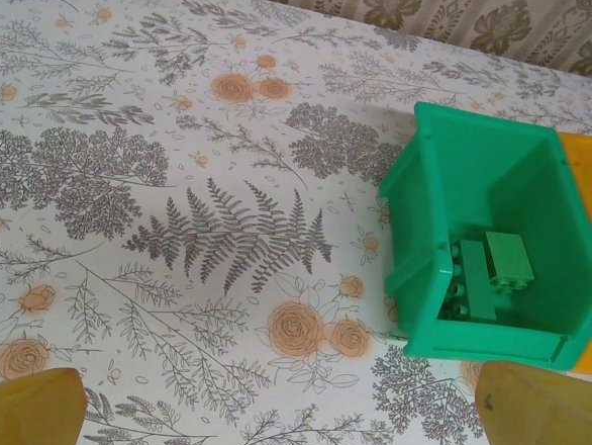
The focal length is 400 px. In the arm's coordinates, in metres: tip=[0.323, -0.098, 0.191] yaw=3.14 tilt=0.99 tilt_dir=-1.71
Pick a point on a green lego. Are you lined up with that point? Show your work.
Green lego: pixel (509, 267)
Going straight down, the gripper lands at: (221, 435)
Offset right in the image ≈ 0.208 m
Offset up in the image ≈ 0.111 m
Image right, in the arm's axes = (cos(yaw), sin(yaw)) = (cos(3.14), sin(3.14)) = (-1.000, 0.002)
Image up, in the arm's axes = (-sin(yaw), cos(yaw)) = (-0.002, -1.000)
Move = offset right × image right + offset up × image up = 0.208 × (-1.000, 0.002) + 0.111 × (-0.002, -1.000) = (-0.208, -0.111) m
New position = tip + move = (0.323, -0.098) + (-0.208, -0.111) = (0.115, -0.209) m
Length of the move = √((-0.208)² + (-0.111)²) = 0.236 m
Lined up (within 0.02 m)? 0.236 ≥ 0.02, so no
